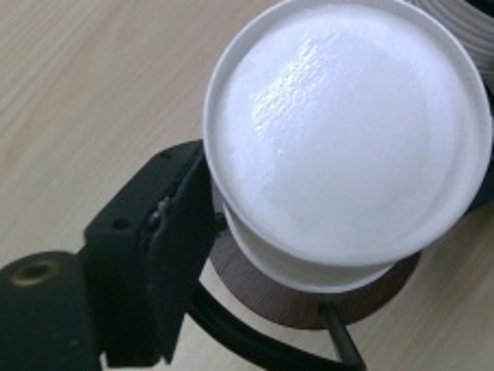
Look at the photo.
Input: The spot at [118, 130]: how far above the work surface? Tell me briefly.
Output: The spot at [118, 130] is 0 mm above the work surface.
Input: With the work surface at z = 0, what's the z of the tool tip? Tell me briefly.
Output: The tool tip's height over the work surface is 125 mm.
